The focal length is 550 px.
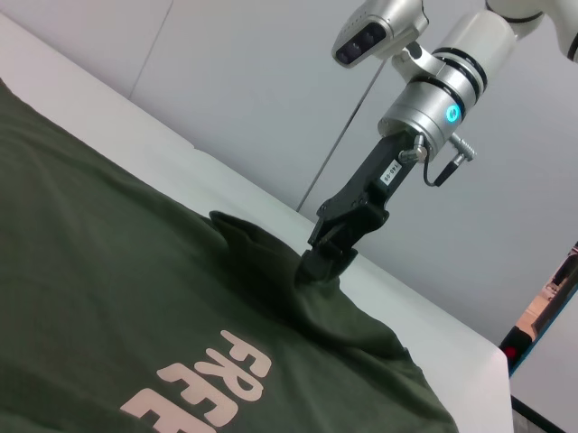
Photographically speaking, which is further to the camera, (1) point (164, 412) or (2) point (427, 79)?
(2) point (427, 79)

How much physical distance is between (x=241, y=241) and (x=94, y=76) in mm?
647

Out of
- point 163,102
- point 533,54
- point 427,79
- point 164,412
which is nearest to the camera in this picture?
point 164,412

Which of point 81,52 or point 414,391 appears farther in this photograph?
point 81,52

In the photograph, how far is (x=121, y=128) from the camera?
0.80 meters

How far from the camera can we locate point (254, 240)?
20.60 inches

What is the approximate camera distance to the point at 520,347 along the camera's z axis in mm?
2278

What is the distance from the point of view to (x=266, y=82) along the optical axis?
0.91 m

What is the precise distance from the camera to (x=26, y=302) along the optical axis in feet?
1.10

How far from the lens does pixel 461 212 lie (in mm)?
837

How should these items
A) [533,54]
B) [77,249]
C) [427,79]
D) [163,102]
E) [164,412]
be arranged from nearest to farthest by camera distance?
[164,412]
[77,249]
[427,79]
[533,54]
[163,102]

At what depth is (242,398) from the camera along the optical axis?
1.196ft

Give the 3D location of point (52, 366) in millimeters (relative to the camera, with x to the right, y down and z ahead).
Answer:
(-124, 80, 300)

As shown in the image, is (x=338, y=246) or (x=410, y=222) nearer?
(x=338, y=246)

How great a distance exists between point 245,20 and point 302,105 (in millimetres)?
172

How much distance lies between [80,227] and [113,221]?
0.149ft

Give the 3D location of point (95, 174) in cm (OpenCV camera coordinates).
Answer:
(-19.4, -4.7, 57.3)

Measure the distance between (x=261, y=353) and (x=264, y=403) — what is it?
0.06 m

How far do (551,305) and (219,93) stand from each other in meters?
2.02

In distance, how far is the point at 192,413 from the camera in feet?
1.07

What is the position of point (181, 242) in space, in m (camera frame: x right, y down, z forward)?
(-0.098, 0.022, 0.535)

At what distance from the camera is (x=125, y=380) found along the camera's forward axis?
322mm

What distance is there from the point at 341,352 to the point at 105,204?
257 millimetres
